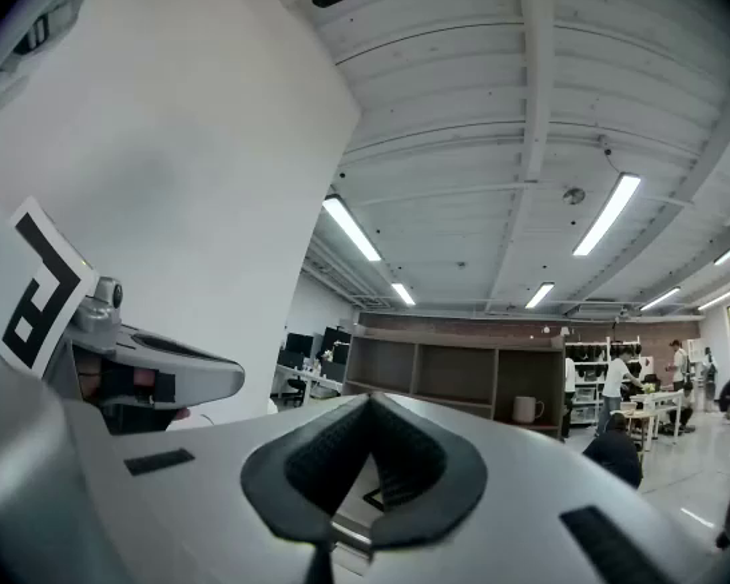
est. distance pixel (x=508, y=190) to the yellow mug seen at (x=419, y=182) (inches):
yellow mug not visible
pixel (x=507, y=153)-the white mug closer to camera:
white mug
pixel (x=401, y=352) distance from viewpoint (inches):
35
